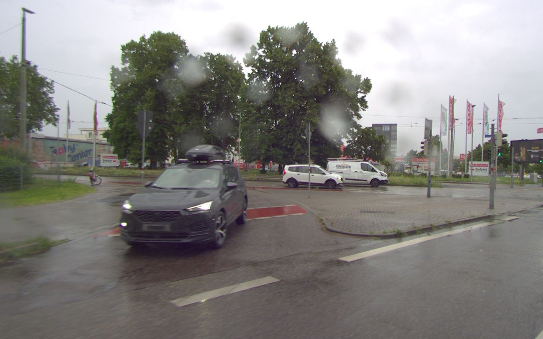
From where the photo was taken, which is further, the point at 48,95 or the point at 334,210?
the point at 48,95

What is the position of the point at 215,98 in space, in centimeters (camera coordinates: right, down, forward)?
(-932, -1155, 5764)

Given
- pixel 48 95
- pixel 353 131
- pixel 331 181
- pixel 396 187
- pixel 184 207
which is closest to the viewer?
pixel 184 207

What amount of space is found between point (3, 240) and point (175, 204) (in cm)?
416

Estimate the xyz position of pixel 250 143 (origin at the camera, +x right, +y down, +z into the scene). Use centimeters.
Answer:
(-300, -359, 4894)

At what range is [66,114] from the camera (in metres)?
63.2

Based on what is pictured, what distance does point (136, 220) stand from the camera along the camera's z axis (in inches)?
236

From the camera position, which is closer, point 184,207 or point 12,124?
point 184,207

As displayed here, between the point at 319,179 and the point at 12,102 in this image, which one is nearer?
the point at 319,179

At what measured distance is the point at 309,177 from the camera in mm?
24096

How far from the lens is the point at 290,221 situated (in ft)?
31.5

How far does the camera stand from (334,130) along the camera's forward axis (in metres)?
55.4

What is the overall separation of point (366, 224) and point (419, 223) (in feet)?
4.88

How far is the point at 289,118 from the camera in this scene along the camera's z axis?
5045 centimetres

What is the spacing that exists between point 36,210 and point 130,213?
23.5 feet

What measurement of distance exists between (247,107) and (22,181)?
40.2 meters

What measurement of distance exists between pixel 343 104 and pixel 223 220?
47401 mm

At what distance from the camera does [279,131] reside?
48.8 metres

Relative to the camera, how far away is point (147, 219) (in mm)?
6090

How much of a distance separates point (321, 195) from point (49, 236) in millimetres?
13386

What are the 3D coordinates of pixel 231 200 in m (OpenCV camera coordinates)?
(-0.87, 0.65, 7.50)

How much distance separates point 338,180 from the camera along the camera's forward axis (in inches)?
929

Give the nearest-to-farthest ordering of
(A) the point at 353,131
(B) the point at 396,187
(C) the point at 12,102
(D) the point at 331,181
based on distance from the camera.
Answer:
(D) the point at 331,181 < (B) the point at 396,187 < (A) the point at 353,131 < (C) the point at 12,102
